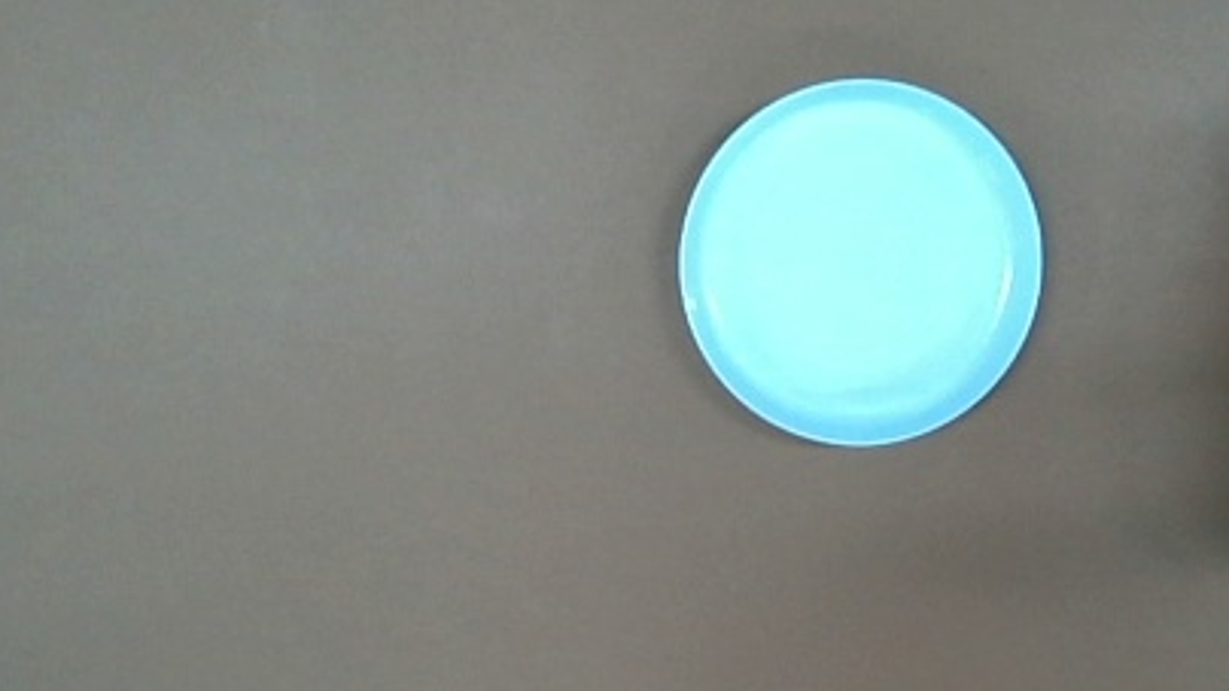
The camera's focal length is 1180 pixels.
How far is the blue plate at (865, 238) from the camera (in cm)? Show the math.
Real size ≈ 18.4 cm
Edges: (761, 412), (962, 111)
Size in pixels = √((962 - 761)² + (412 - 111)²) = 362 px
Depth = focal length · real size / size in pixels = 1180 · 18.4 / 362 = 60.0 cm
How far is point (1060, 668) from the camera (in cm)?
65.9
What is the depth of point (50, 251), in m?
0.61
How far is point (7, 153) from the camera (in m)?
0.60
